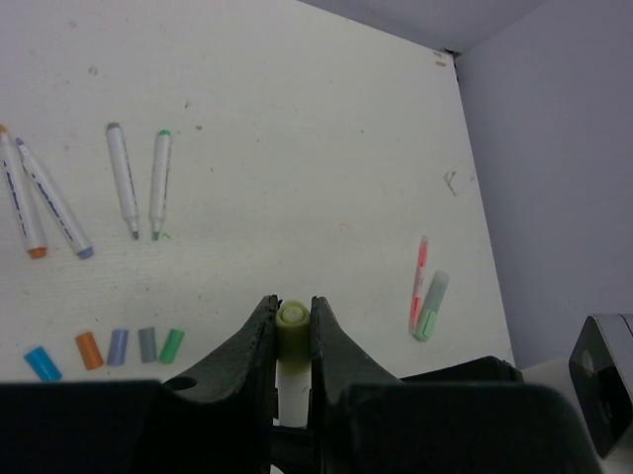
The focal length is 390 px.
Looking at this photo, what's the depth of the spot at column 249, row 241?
Approximately 43.0 cm.
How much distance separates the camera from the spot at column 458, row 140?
Approximately 72.1 cm.
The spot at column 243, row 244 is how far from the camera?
Approximately 42.5 cm.
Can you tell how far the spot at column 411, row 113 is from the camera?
Approximately 65.1 cm.
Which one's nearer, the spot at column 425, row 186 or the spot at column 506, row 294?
The spot at column 425, row 186.
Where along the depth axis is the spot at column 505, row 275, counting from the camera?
Approximately 76.9 cm.
